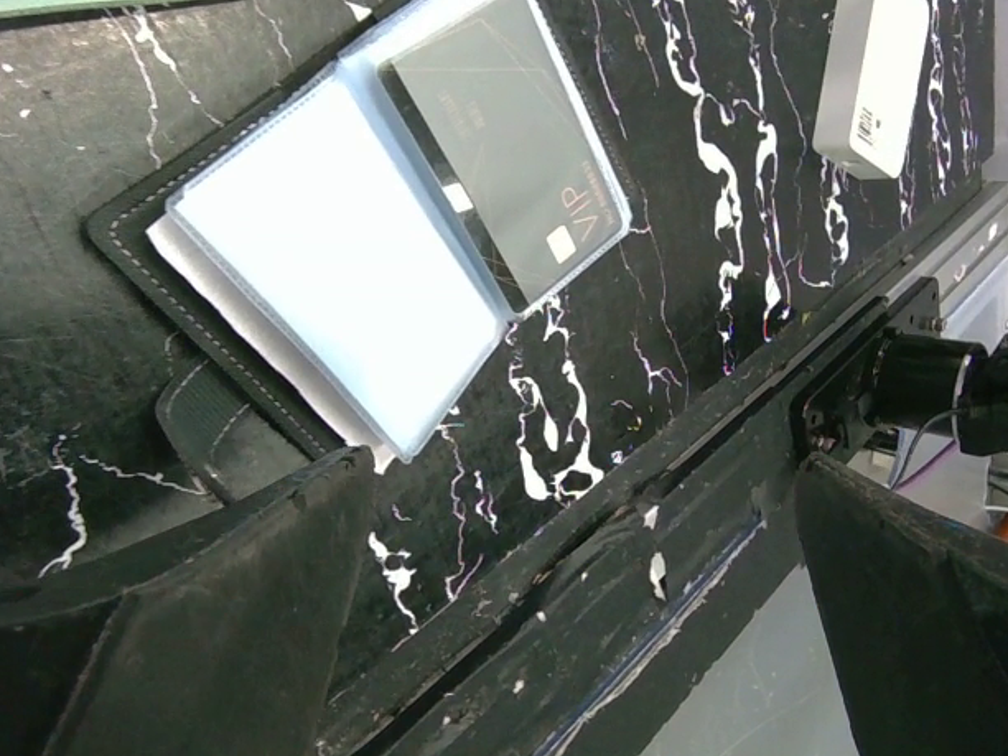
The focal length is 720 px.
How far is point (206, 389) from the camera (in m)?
0.19
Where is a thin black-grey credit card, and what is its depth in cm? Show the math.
Position in the image: (476, 91)
Edge pixels: (448, 28), (580, 262)
Span in pixels = √((580 − 448)² + (262 − 28)²) = 269 px
Physical span ≈ 8.3 cm
Distance = focal length × physical span ÷ span in pixels = 720 × 8.3 ÷ 269 = 22.2 cm
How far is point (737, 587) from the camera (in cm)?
40.1
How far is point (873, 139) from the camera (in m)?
0.39
